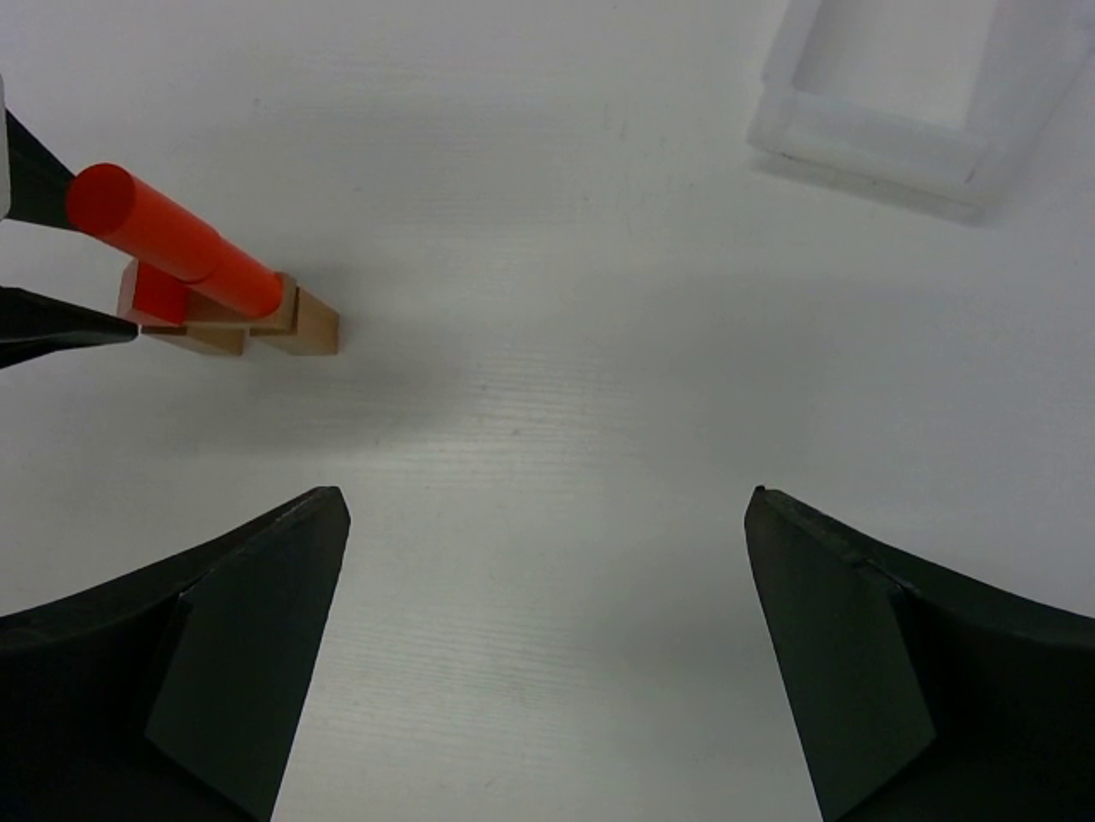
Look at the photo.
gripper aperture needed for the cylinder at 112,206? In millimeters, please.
22 mm
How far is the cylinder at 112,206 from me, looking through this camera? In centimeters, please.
21.1 cm
